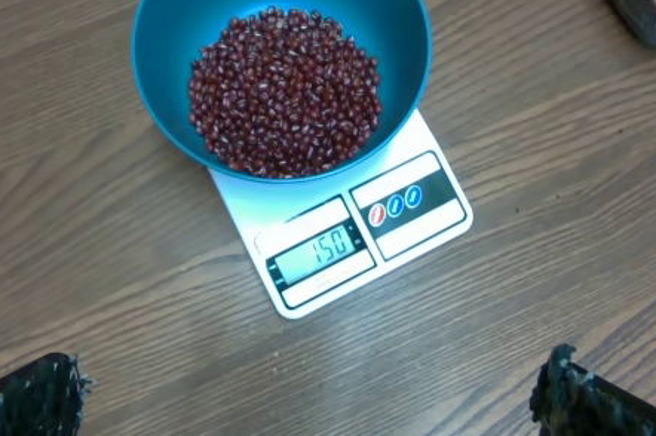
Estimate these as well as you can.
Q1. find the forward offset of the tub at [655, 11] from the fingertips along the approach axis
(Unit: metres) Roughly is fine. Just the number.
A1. 0.31

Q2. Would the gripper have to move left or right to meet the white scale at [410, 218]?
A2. right

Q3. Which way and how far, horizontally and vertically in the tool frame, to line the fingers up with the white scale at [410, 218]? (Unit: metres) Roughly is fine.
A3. right by 0.07 and down by 0.08

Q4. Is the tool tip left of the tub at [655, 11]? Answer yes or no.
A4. yes

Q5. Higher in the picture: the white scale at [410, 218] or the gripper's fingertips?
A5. the white scale at [410, 218]

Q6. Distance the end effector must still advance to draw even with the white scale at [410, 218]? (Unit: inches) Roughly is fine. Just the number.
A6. 9

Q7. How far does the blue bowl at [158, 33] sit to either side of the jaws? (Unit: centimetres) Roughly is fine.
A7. left by 9

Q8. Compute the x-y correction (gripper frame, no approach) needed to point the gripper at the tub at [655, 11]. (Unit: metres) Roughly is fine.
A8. right by 0.25 and up by 0.05

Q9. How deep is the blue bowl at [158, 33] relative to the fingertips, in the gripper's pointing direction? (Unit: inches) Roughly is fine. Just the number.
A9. 9

